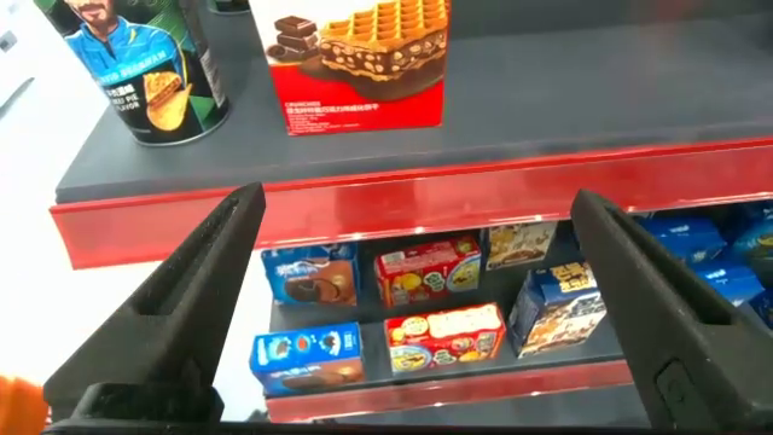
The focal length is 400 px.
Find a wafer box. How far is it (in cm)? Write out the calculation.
Position in the image: (358, 61)
Edge pixels: (271, 67), (445, 67)
Apparent span = 445 - 271 = 174 px
Physical span ≈ 9.3 cm
Depth = focal length × physical span / apparent span = 400 × 9.3 / 174 = 21.4 cm
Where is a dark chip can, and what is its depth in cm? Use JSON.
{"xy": [145, 73], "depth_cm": 20.7}
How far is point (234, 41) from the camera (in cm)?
32.6
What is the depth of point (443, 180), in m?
0.227
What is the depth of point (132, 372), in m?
0.068
